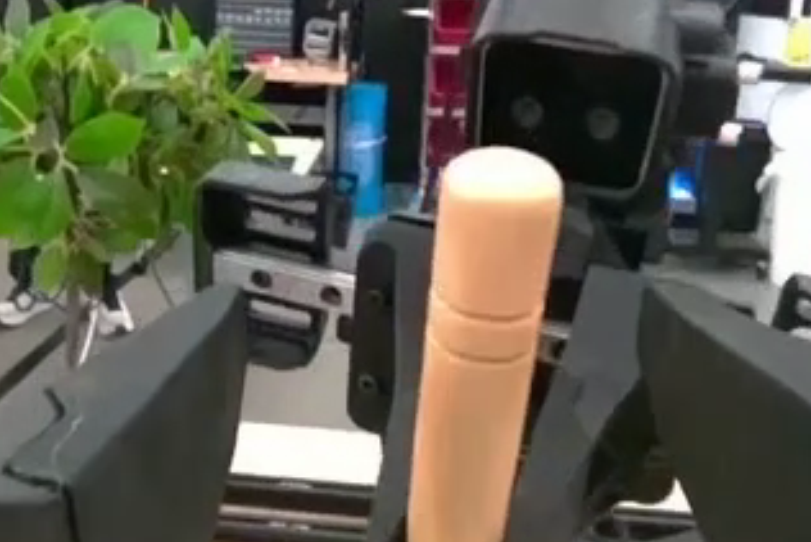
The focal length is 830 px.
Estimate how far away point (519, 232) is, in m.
0.110
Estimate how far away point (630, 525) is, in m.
0.670
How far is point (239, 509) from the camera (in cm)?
68.3
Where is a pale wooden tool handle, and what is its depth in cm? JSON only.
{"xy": [501, 181], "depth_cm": 11.0}
